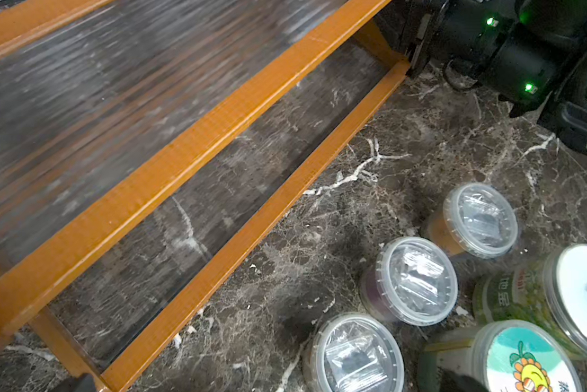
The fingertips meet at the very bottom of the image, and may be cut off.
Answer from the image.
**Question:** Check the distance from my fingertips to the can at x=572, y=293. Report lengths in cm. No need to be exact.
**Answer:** Close to 31 centimetres.

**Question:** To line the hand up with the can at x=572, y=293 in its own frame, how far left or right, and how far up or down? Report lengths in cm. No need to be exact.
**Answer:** Move 24 centimetres to the right and 11 centimetres down.

